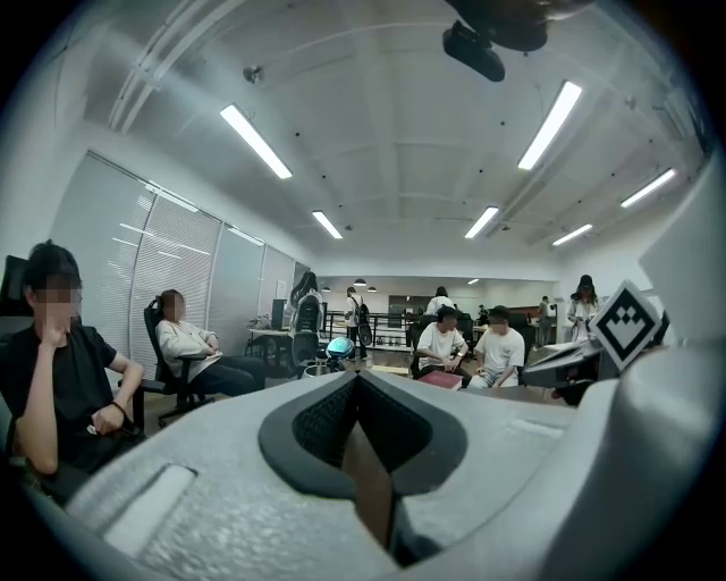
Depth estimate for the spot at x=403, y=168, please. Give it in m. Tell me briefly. It's about 2.84 m away.
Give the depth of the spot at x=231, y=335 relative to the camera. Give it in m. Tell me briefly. About 2.49 m.
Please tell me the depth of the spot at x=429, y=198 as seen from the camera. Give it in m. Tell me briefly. Somewhere near 3.56 m.
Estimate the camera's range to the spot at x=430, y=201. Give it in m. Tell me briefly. I'd say 3.67 m.
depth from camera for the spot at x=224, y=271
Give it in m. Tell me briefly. That's 2.37 m.
